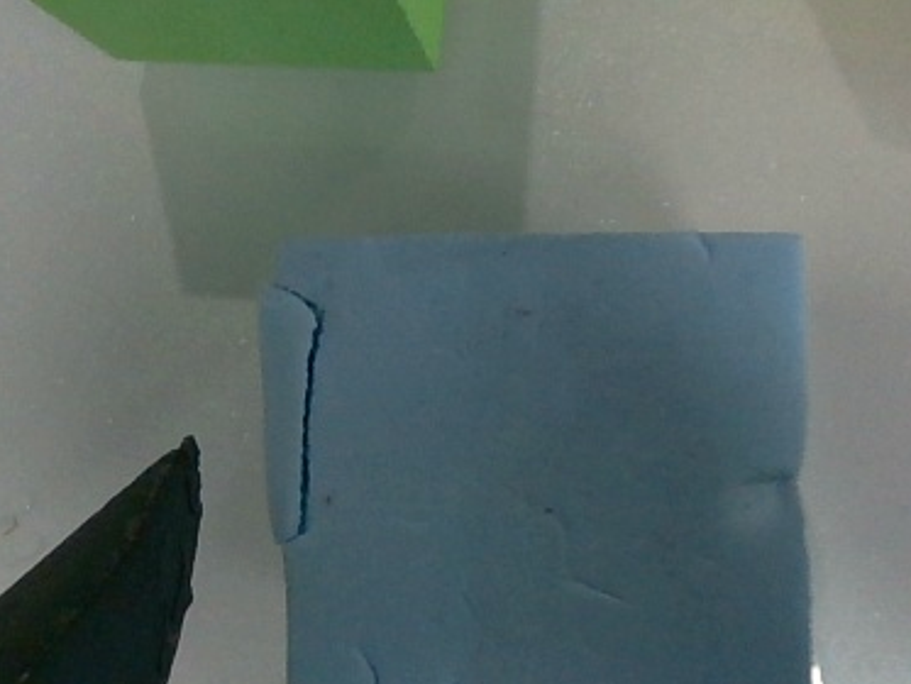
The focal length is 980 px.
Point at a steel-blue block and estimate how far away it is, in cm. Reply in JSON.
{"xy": [545, 511], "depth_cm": 10.4}
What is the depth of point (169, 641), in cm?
9.2
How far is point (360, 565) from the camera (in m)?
0.105
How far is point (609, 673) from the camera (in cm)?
10.1
